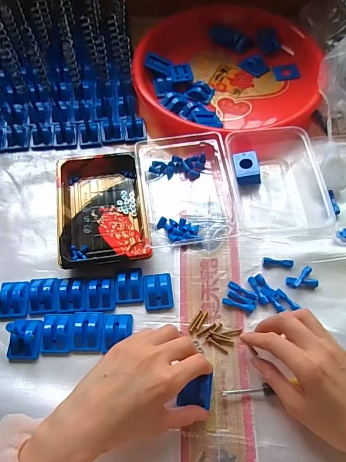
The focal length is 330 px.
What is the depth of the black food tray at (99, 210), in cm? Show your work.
Opposite edges: (106, 154), (105, 264)
Actual size ≈ 14.4 cm
Apparent size = √((106 − 105)² + (264 − 154)²) = 110 px
Distance from the camera = focal length × actual size ÷ apparent size = 330 × 14.4 ÷ 110 = 43.2 cm
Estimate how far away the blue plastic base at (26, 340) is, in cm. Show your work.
Opposite edges: (24, 319), (24, 361)
Actual size ≈ 4.6 cm
Apparent size = 361 − 319 = 42 px
Distance from the camera = focal length × actual size ÷ apparent size = 330 × 4.6 ÷ 42 = 36.1 cm
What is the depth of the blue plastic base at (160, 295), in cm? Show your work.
Opposite edges: (158, 274), (158, 310)
Actual size ≈ 4.3 cm
Apparent size = 310 − 274 = 36 px
Distance from the camera = focal length × actual size ÷ apparent size = 330 × 4.3 ÷ 36 = 39.4 cm
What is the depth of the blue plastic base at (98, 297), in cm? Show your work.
Opposite edges: (102, 278), (102, 312)
Actual size ≈ 3.9 cm
Apparent size = 312 − 278 = 34 px
Distance from the camera = focal length × actual size ÷ apparent size = 330 × 3.9 ÷ 34 = 37.9 cm
